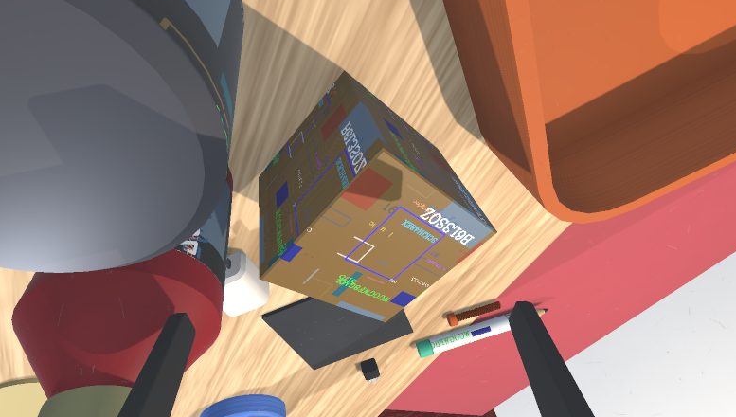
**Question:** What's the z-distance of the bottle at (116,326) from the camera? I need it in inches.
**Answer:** approx. 4 in

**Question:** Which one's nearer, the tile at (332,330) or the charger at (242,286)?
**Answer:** the charger

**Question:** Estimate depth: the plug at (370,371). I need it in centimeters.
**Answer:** approx. 38 cm

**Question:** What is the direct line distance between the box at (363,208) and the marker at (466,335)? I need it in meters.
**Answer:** approx. 0.29 m

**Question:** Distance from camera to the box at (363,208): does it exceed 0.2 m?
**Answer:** nope

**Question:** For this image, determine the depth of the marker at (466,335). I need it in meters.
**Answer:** approx. 0.38 m

